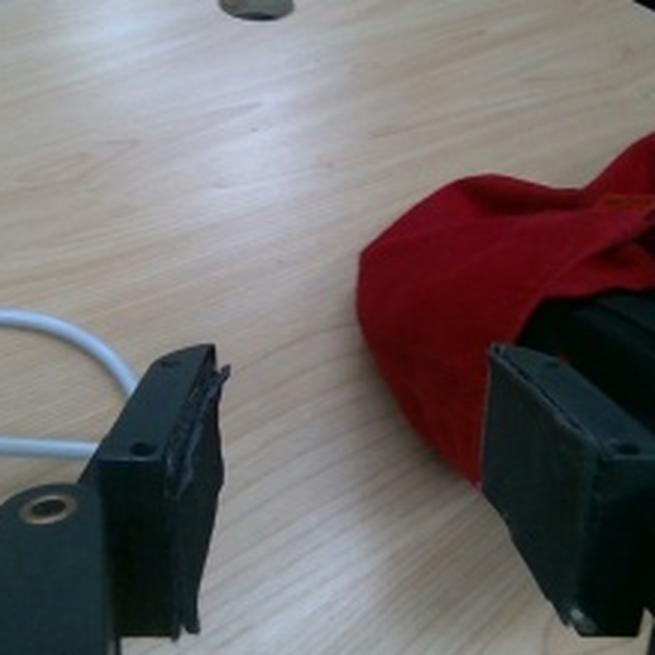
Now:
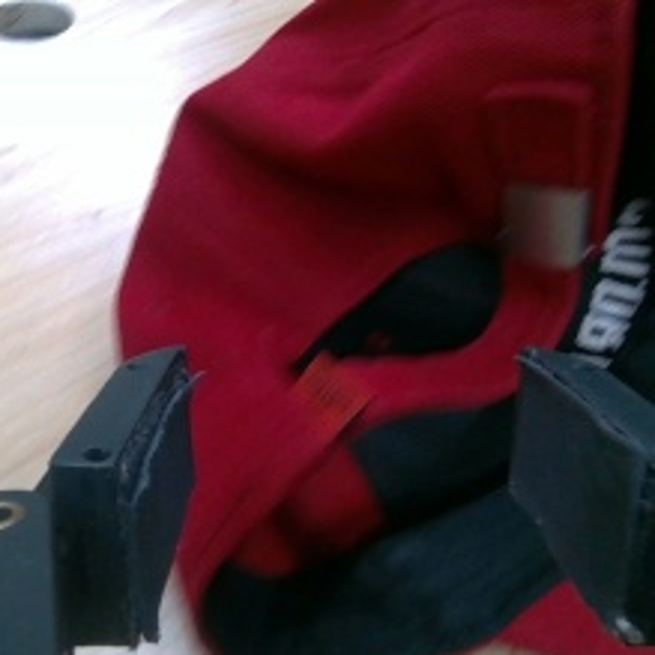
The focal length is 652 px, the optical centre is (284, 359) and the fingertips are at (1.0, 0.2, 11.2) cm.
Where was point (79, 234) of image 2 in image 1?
[319, 179]
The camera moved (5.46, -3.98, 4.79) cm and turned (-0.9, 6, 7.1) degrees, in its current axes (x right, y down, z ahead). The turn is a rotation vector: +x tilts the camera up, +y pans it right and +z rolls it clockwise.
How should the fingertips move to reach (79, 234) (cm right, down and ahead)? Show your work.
Match in image 1: (319, 179)
Lens distortion: small
Corrected for the turn = (319, 179) rotated by (0.9, -6, -7.1) degrees = (228, 169)
Shift in x = 228 - 79 = 149 px
Pixels from centre = 228 - 284 = -56 px
Depth = (focal length × move right - pixels from centre × move ahead) / shift = (652 × 5.46 - (-56) × 4.79) / 149 = (3559.92 - (-268.24)) / 149 = 3828.16 / 149 = 25.7 cm
Right of the camera = (x - centre x) × depth / focal length = (79 - 284) × 25.7 / 652 = -8.1 cm
Down from the camera = (y - centre y) × depth / focal length = (234 - 359) × 25.7 / 652 = -4.9 cm
From the fingertips = (right, down, depth) - fingertips = (-8.1, -4.9, 25.7) - (1.0, 0.2, 11.2) = (-9.1, -5.1, 14.5) cm
Between the fingers? no
